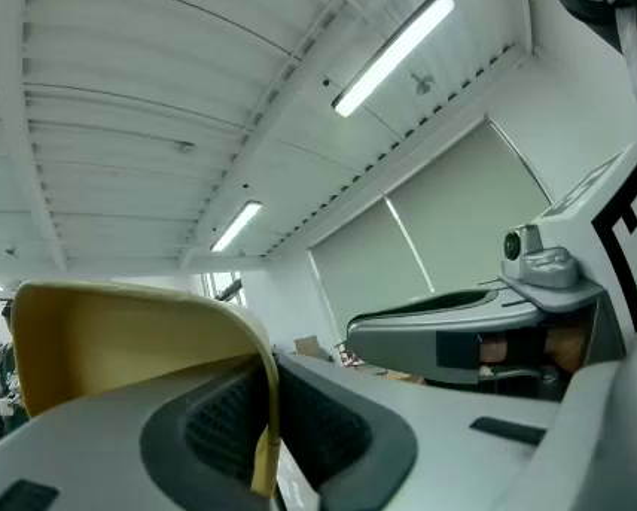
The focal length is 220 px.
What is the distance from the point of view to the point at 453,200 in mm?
3011

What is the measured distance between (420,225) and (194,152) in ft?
10.226

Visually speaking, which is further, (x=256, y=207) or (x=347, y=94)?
(x=256, y=207)

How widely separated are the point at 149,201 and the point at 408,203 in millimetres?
3561

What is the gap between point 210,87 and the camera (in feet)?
4.385

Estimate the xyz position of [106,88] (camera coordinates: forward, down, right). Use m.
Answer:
(0.894, -1.188, -1.408)

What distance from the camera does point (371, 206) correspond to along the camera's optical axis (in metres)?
3.720

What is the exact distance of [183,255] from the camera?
336.4 cm

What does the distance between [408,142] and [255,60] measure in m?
2.440

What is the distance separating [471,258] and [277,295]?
3.724 meters

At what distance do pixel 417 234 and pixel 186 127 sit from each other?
10.609 feet

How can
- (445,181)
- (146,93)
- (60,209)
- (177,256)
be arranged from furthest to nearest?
(177,256)
(445,181)
(60,209)
(146,93)

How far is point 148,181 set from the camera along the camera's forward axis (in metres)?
1.845

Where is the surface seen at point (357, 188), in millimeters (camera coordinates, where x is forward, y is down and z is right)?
(3601, -1066, 653)

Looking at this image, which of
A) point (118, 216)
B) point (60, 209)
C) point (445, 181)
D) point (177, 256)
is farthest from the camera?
point (177, 256)

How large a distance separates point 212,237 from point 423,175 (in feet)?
11.370

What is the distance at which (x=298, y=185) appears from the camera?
309.0cm

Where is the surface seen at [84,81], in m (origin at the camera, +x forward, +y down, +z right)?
(0.743, -1.197, -1.496)

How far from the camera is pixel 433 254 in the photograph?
3.225m

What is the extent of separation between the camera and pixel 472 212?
2878 mm

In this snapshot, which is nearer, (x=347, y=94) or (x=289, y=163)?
(x=347, y=94)

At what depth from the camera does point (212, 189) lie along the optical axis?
8.010ft
